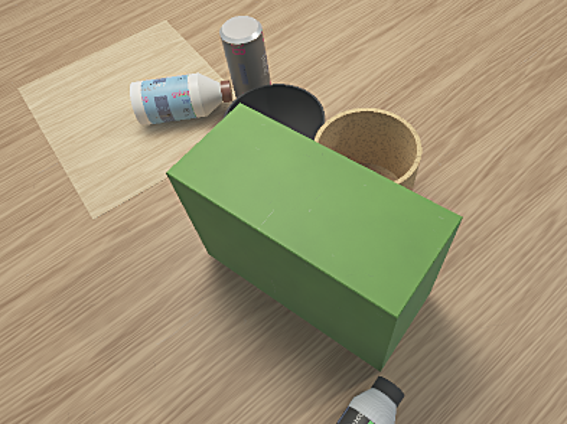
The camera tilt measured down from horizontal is 57 deg.
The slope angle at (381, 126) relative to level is 89 deg.
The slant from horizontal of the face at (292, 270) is 90 deg.
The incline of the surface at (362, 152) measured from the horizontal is 89 deg.
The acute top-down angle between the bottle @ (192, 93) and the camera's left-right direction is 6 deg.
